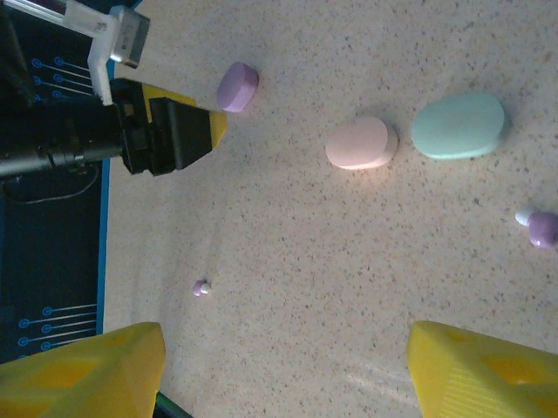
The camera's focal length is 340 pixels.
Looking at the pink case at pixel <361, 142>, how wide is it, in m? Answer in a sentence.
Width-wise, the pink case at pixel <361, 142> comes in at 0.060 meters.
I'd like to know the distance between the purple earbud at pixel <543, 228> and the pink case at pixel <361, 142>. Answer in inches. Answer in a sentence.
The direct distance between the purple earbud at pixel <543, 228> and the pink case at pixel <361, 142> works out to 5.3 inches.
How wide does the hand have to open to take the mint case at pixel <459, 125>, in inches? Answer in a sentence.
The width of the mint case at pixel <459, 125> is 1.7 inches.
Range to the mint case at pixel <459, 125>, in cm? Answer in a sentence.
Measured from the camera, the mint case at pixel <459, 125> is 22.4 centimeters away.
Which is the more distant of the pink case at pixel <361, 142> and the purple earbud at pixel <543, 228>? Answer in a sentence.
When the pink case at pixel <361, 142> and the purple earbud at pixel <543, 228> are compared by camera distance, the farther is the pink case.
